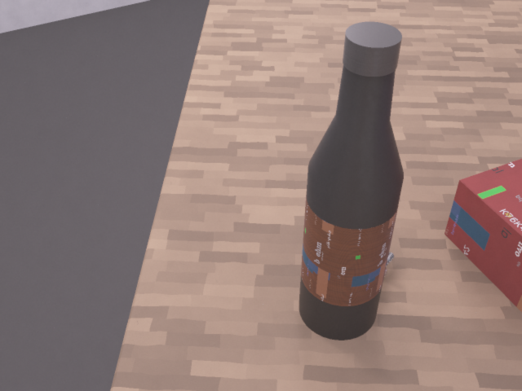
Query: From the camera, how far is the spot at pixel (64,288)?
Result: 1595 mm.
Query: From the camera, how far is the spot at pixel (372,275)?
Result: 422 mm.
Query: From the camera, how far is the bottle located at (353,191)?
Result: 370 mm.
